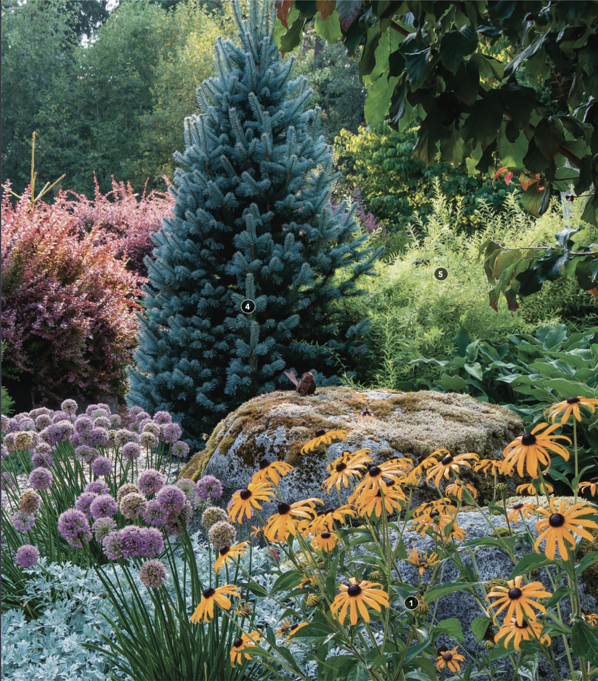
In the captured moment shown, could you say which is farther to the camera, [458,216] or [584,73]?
[458,216]

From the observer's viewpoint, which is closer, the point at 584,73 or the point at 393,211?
the point at 584,73

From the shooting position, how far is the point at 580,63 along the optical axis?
4.86 ft

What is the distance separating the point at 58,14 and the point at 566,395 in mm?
24117

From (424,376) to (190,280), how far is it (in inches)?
71.3

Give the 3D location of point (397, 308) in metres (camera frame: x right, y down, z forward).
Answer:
(0.78, -0.26, 4.74)

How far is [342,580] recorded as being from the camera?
6.64ft

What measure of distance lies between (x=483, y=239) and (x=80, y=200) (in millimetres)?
10775

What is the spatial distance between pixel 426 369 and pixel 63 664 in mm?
3045

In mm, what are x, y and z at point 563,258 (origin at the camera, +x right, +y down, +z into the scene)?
(664, -207, 1500)

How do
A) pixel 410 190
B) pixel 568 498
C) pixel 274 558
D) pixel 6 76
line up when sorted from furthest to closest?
1. pixel 6 76
2. pixel 410 190
3. pixel 568 498
4. pixel 274 558

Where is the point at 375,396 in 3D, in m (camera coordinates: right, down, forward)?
(0.43, 0.31, 3.35)

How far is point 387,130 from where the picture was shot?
11.0 meters

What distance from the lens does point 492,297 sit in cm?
178

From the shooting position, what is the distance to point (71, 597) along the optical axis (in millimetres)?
2248

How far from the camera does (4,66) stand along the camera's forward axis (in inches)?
745

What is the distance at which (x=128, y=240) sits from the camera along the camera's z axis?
999 cm

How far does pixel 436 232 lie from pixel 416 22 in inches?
167

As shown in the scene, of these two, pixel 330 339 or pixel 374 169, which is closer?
pixel 330 339

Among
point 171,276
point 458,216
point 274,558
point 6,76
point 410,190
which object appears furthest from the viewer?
point 6,76

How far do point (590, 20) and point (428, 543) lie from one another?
1.56 meters

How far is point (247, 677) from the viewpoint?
1.77 metres

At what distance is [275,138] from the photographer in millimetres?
4453
